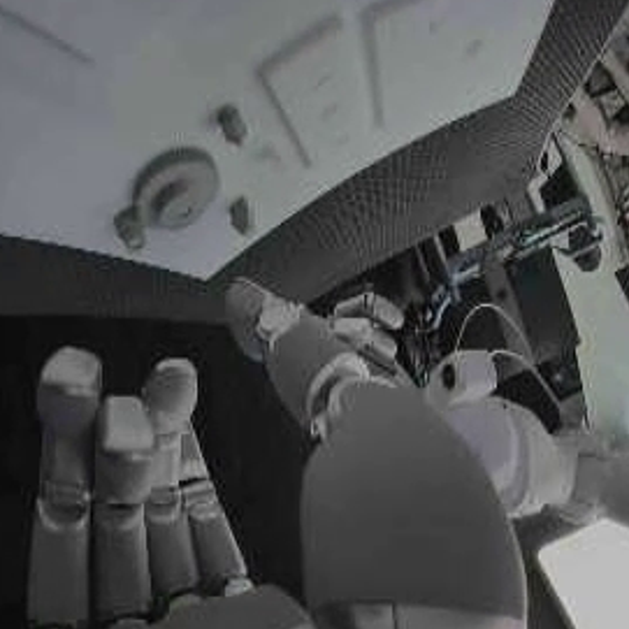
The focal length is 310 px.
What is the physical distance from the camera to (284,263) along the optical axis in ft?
1.564

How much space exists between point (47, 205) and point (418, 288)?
4.936 feet

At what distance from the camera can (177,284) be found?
0.357 m

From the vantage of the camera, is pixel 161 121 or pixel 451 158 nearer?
pixel 161 121

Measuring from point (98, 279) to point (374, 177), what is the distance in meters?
0.303

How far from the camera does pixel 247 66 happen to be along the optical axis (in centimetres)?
15.7

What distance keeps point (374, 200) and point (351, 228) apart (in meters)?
0.064

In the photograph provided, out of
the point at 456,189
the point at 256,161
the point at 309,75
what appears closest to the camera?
the point at 309,75

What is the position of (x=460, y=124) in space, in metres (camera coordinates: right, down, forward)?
(0.159, -0.168, 0.313)

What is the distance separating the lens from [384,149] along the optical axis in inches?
12.05

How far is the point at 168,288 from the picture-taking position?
354 mm

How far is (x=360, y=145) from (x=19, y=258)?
0.939 feet

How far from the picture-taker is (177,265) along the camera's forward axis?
31.2cm

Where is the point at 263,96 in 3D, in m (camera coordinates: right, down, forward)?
(-0.027, -0.110, 0.183)

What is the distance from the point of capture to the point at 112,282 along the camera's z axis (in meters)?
0.269

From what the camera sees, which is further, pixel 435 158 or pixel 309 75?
pixel 435 158

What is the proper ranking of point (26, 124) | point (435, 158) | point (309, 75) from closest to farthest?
point (26, 124) < point (309, 75) < point (435, 158)

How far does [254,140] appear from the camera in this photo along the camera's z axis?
0.705 feet

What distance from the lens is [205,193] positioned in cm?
21.1

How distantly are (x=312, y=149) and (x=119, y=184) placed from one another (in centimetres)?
14.8

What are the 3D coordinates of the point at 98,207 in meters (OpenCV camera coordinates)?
(-0.140, -0.066, 0.179)

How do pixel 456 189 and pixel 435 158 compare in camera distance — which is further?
pixel 456 189

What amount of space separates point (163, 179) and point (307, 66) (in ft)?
0.339
